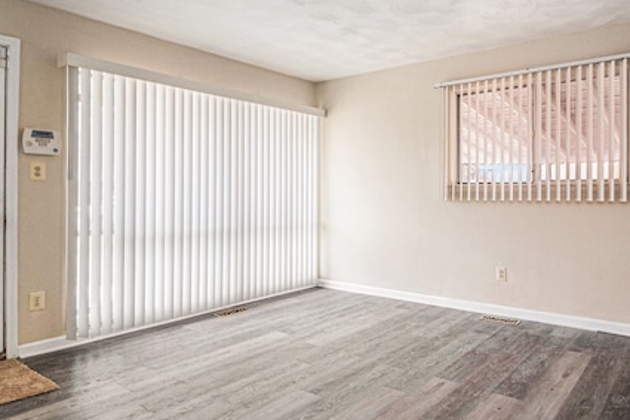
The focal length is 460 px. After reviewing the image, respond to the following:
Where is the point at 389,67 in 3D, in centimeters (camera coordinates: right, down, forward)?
(82, -156, 492)

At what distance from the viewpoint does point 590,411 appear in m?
2.33

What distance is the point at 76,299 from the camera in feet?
12.4

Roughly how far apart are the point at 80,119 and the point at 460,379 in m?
3.30

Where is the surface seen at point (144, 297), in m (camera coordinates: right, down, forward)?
(-1.41, 0.73, 4.16)

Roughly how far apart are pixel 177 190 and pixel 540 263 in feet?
10.9

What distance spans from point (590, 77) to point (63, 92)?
415 centimetres

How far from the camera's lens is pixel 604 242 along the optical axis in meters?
3.57

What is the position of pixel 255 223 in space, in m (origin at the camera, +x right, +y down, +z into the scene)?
(-0.60, 0.13, 5.00)

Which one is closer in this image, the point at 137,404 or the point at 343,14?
the point at 137,404

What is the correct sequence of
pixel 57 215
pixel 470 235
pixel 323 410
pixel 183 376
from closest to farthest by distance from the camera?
1. pixel 323 410
2. pixel 183 376
3. pixel 57 215
4. pixel 470 235

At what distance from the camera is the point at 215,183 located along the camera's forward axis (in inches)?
182

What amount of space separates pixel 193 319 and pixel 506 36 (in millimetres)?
3757

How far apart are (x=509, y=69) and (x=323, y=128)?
2.35 meters

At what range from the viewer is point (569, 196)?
369cm

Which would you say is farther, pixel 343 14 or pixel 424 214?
pixel 424 214

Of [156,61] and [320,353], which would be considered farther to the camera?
[156,61]

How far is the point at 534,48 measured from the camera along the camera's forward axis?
3.89 m

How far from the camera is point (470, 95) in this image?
14.3 feet

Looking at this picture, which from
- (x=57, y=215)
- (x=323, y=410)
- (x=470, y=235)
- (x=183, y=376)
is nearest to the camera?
(x=323, y=410)

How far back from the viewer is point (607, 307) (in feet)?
11.7

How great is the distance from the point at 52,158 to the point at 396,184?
3.10 meters

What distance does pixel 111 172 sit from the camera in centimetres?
391
